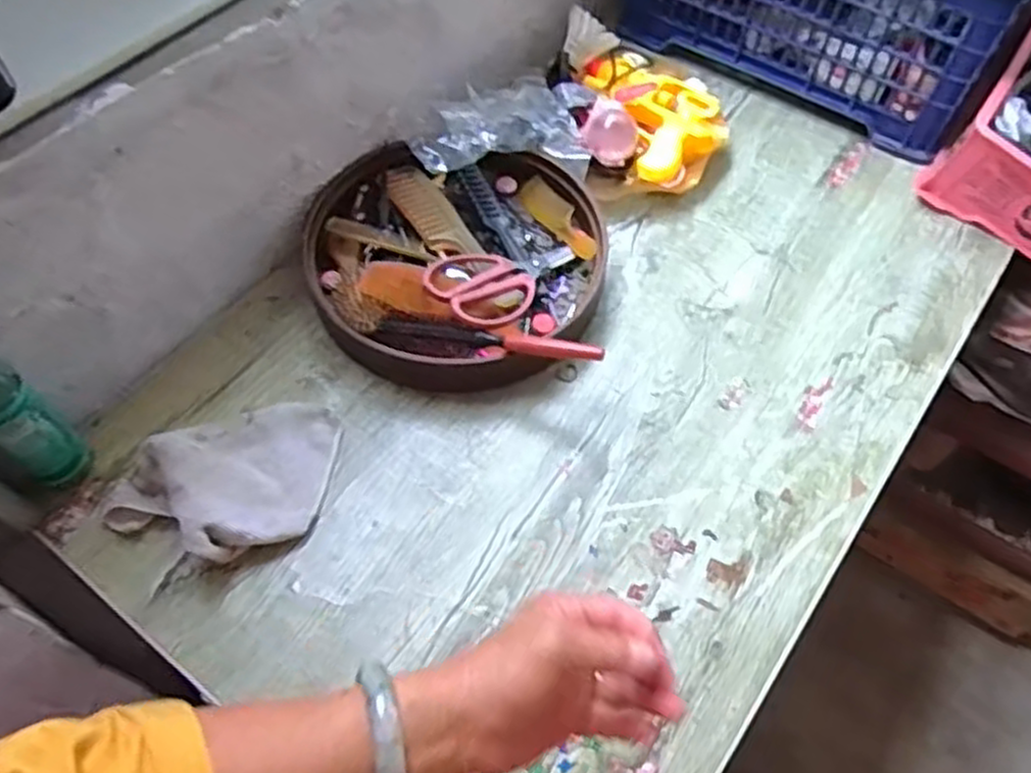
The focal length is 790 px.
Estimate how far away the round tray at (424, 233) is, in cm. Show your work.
Opposite edges: (302, 264), (608, 264)
True span ≈ 31.1 cm
Apparent span = 608 - 302 = 306 px
Depth = focal length · true span / apparent span = 790 · 31.1 / 306 = 80.3 cm
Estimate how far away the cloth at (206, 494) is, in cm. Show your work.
Opposite edges: (101, 516), (337, 456)
True span ≈ 20.6 cm
Apparent span = √((337 - 101)² + (516 - 456)²) = 244 px
Depth = focal length · true span / apparent span = 790 · 20.6 / 244 = 66.7 cm
